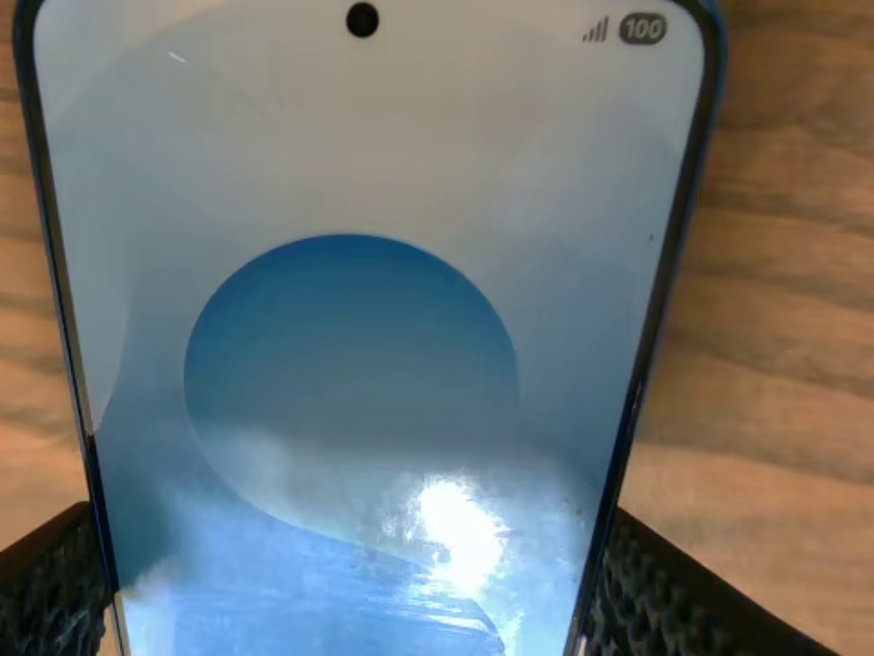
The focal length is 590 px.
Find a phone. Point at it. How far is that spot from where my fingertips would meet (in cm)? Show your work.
Where the fingertips would meet: at (348, 538), depth ≈ 9.5 cm
Phone: at (368, 184), depth ≈ 6.6 cm
Ahead = object depth − fingertip depth = 6.6 − 9.5 = -2.9 cm
Right of the fingertips ≈ 0.3 cm
Down from the fingertips ≈ -5.0 cm
Straight-line distance = √(ahead² + right² + down²) = √((-2.9)² + 0.3² + (-5.0)²) = 5.8 cm
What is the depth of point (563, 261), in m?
0.069
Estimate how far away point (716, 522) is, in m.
0.101
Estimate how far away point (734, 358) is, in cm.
8.9
